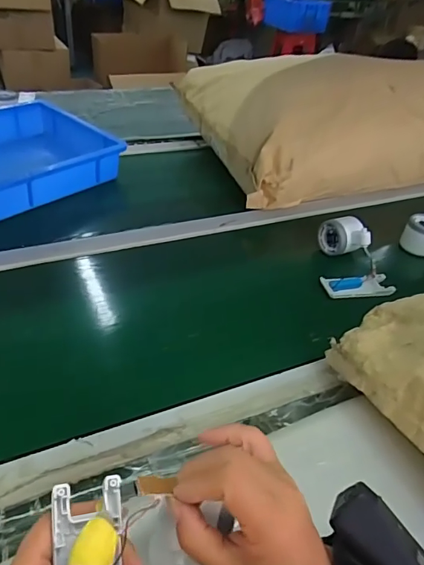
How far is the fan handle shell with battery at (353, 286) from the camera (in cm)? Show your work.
Edge pixels: (325, 290), (394, 286)
True span ≈ 10.2 cm
Span in the image = sqrt((394 - 325)^2 + (290 - 286)^2) = 69 px
Focal length ≈ 450 px
Distance = focal length * true span / span in the image = 450 * 10.2 / 69 = 66.5 cm
